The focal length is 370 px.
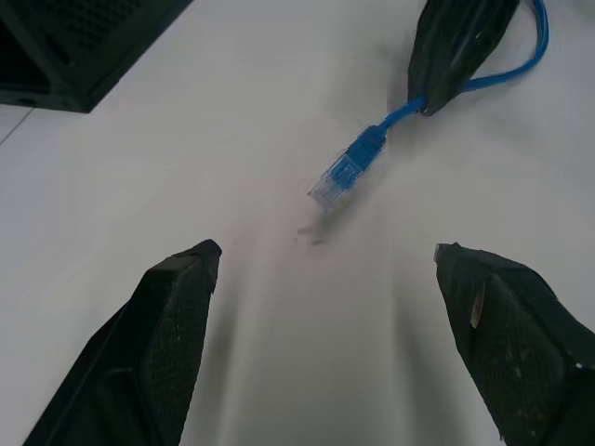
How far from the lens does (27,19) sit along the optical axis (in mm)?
204

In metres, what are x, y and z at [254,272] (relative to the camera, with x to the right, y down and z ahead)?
(-0.019, 0.021, 0.159)

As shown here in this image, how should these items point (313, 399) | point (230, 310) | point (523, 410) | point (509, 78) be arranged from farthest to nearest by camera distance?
point (509, 78) > point (230, 310) > point (313, 399) > point (523, 410)

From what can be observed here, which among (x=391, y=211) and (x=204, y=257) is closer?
(x=204, y=257)

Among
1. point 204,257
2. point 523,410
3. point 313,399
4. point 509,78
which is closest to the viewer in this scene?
point 523,410

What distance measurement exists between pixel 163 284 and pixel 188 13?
0.33 m

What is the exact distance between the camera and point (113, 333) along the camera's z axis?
6.3 cm

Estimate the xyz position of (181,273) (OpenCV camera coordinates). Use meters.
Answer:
(-0.024, 0.010, 0.077)

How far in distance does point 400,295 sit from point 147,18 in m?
0.29

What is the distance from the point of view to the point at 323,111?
0.21 metres

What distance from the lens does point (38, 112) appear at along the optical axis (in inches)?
10.23

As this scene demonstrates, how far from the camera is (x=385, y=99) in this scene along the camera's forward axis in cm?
21.3

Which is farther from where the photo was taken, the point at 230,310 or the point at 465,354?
the point at 230,310

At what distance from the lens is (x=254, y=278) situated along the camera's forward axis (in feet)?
0.52

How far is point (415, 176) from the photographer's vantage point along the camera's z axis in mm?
179

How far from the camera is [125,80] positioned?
27.1 centimetres

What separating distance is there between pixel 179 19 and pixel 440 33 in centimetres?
25.1

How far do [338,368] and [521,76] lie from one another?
0.20 metres

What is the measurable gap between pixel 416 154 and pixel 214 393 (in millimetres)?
144

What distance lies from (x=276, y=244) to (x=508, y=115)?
0.14 m

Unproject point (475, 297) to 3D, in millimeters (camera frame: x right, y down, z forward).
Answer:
(39, 16, 79)

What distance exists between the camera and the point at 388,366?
0.427 feet

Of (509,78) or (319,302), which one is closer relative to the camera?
(319,302)
